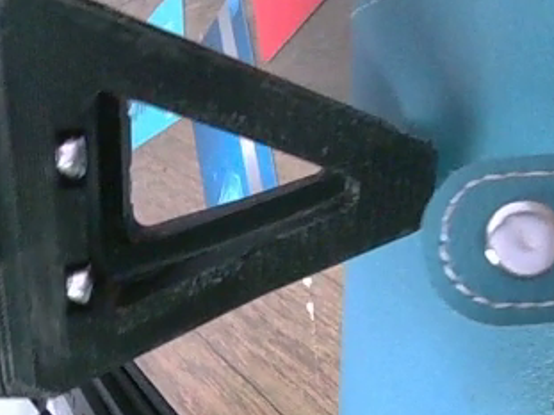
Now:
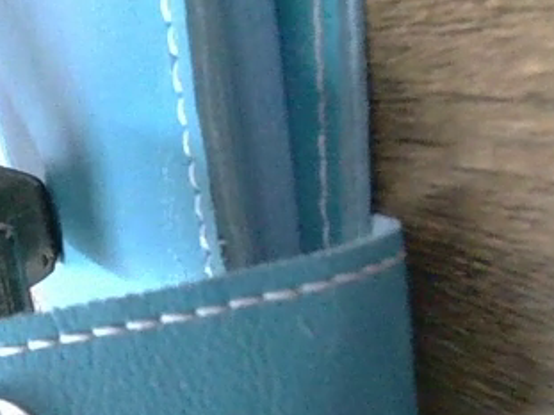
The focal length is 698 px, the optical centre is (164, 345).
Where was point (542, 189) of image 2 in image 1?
out of view
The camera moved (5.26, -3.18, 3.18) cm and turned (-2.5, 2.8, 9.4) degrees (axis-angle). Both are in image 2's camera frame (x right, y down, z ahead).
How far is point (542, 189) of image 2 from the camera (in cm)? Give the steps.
Match in image 1: out of view, so can't triangulate
Depth by eye: about 5.3 cm
